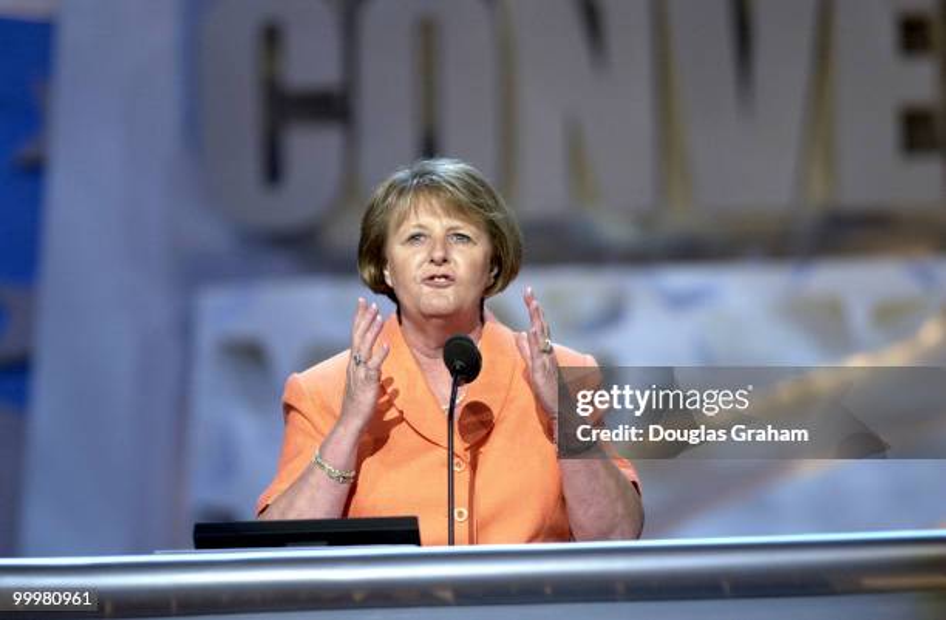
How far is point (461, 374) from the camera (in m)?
7.841
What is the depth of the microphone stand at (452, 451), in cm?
785.6
